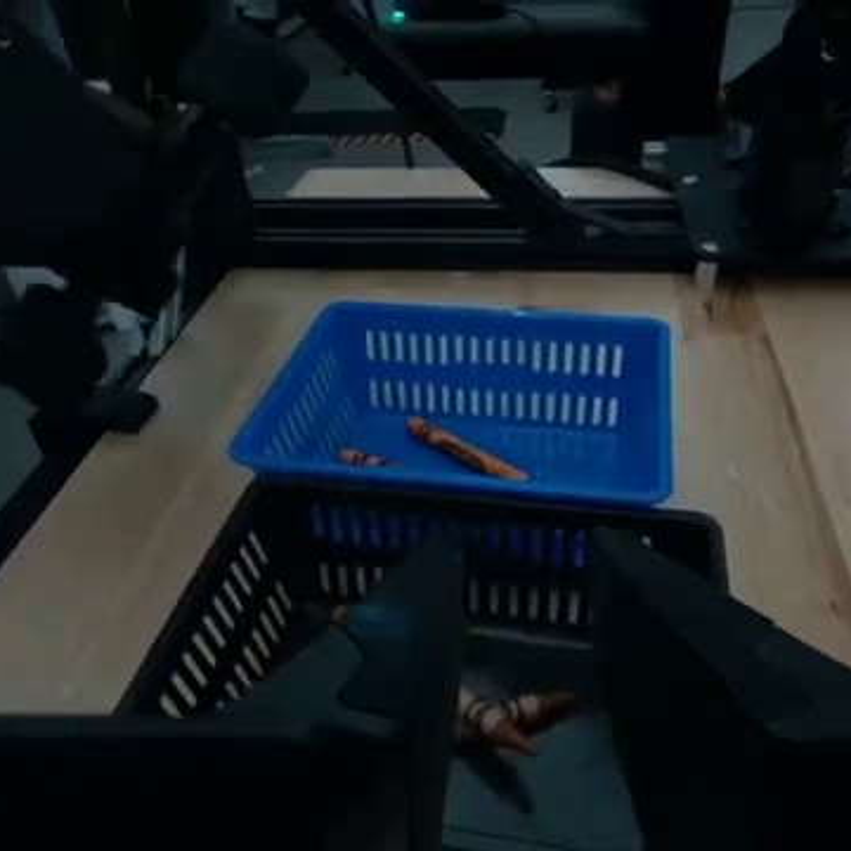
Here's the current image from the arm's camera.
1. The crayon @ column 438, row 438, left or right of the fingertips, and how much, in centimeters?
left 1.6 cm
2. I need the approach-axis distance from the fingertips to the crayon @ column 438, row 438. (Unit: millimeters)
~225 mm
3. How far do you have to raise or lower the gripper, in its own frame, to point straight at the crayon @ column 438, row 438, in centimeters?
down 7.0 cm
